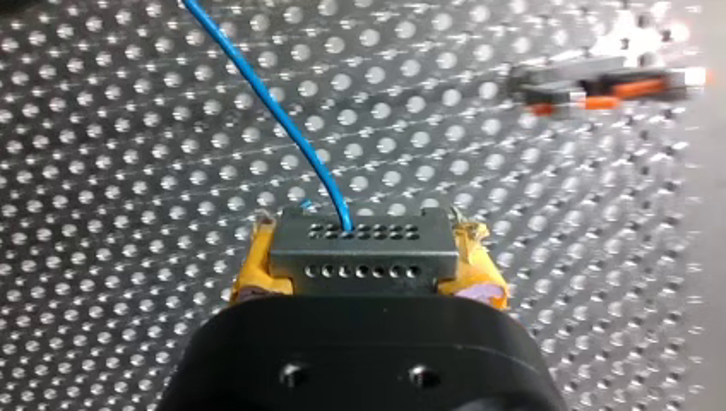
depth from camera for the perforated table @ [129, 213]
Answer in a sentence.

The distance from the camera to the perforated table @ [129, 213] comes out to 34 cm.

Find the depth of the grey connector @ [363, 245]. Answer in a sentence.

Looking through the camera, the grey connector @ [363, 245] is about 12 cm away.

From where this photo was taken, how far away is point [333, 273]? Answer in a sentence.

Point [333, 273] is at a depth of 12 cm.

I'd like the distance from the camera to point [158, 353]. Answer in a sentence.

Measured from the camera, point [158, 353] is 37 cm away.

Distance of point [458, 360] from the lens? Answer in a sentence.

The distance between the lens and point [458, 360] is 8 cm.

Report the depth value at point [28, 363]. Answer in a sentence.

Point [28, 363] sits 38 cm from the camera.

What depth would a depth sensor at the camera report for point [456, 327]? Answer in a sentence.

The depth of point [456, 327] is 8 cm.

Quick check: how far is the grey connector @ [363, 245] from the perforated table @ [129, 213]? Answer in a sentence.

Between the grey connector @ [363, 245] and the perforated table @ [129, 213], the distance is 27 cm.

